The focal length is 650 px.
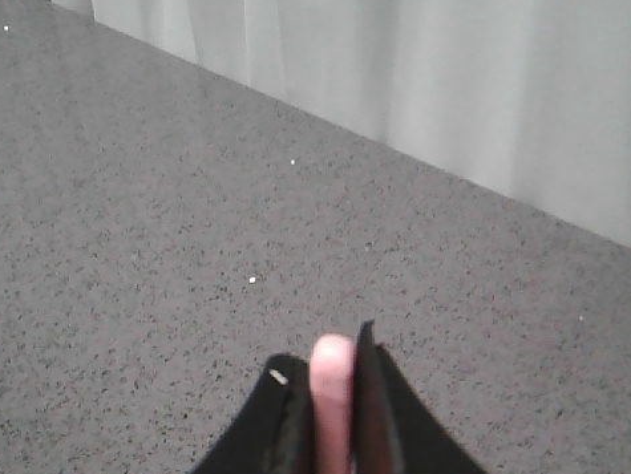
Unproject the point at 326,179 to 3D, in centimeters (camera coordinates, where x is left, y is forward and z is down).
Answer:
(-1.0, 59.8, -5.2)

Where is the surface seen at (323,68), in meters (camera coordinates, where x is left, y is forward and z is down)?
(-0.008, 0.648, -0.168)

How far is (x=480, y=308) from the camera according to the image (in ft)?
1.569

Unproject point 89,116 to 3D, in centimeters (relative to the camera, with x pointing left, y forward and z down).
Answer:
(23.4, 67.8, -12.5)

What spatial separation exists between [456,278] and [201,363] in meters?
0.202

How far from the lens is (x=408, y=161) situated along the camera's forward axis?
24.71 inches

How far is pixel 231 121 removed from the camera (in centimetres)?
67.7

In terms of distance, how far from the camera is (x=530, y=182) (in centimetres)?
56.7

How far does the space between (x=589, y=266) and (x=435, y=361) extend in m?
0.167

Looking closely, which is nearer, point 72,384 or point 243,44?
point 72,384

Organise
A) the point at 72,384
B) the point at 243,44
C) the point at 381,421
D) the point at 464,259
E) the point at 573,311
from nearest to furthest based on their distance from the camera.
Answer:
the point at 381,421
the point at 72,384
the point at 573,311
the point at 464,259
the point at 243,44

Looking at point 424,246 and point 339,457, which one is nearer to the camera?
point 339,457

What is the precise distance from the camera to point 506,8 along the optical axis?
1.648 ft

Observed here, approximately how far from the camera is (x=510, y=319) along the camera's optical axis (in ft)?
1.544

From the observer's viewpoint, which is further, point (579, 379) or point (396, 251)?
point (396, 251)

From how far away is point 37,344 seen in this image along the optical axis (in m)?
0.442

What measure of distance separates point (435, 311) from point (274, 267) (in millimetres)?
126

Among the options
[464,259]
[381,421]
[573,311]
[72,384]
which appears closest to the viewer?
[381,421]

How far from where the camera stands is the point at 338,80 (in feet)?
2.119

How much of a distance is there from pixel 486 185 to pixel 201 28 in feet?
1.233

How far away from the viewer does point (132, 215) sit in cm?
55.2

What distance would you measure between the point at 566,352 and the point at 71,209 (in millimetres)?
406

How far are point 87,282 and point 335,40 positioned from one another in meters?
0.319
